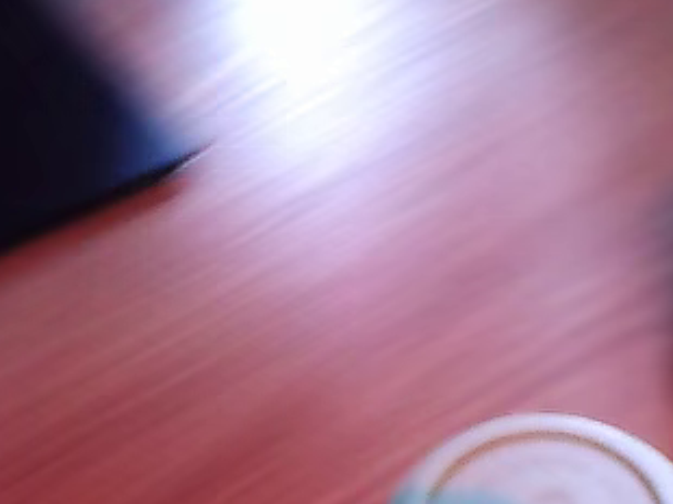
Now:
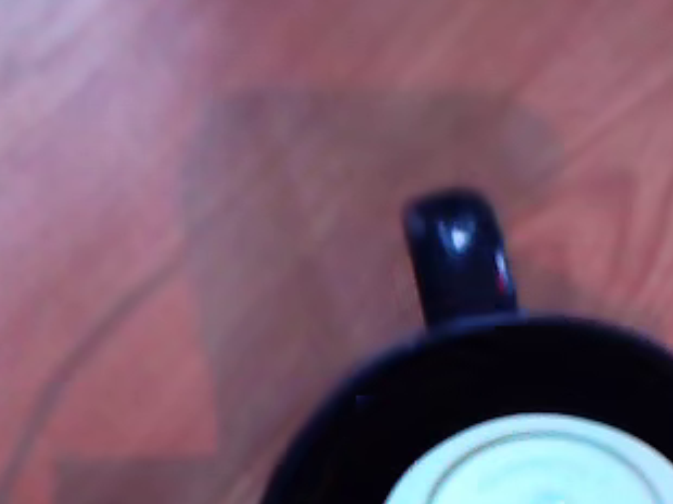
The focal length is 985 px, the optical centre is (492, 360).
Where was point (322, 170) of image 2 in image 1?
[641, 91]
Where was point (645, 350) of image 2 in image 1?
out of view
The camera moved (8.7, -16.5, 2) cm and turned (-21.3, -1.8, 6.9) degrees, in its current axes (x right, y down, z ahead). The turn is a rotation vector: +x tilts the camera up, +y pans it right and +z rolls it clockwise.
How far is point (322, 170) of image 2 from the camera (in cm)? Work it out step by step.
Match in image 1: (641, 91)
Lens distortion: small
Corrected for the turn = (641, 91) rotated by (21.3, 1.8, -6.9) degrees = (641, -397)
Parallax in y = -397 - 170 = -567 px
Pixels from centre = -397 - 360 = -757 px
Depth = (focal length * move down - pixels from centre * move ahead) / parallax = (985 * (-16.5) - (-757) * 2) / (-567) = (-16252.5 - (-1514)) / (-567) = -14738.5 / (-567) = 26.0 cm
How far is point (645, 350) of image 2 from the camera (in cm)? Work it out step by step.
Match in image 1: out of view, so can't triangulate
Depth ≈ 15.0 cm
